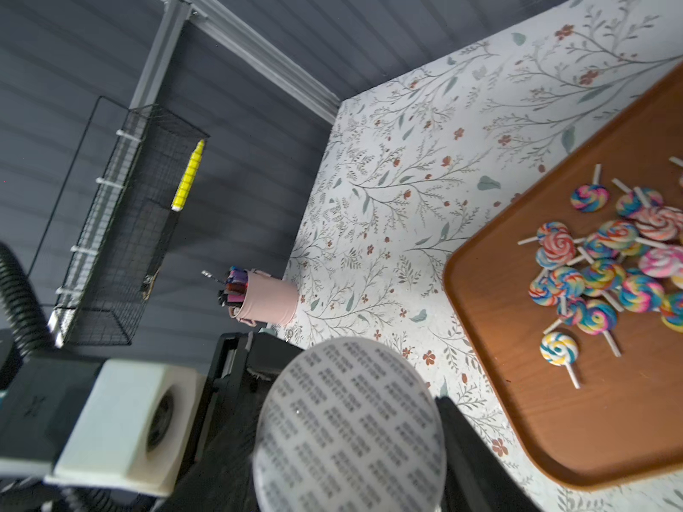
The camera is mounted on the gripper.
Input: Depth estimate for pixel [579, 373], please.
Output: about 230 mm
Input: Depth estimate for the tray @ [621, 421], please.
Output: about 205 mm
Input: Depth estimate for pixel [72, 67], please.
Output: about 501 mm
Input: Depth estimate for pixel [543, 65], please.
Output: about 321 mm
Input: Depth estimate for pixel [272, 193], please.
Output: about 733 mm
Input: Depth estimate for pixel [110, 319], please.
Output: about 574 mm
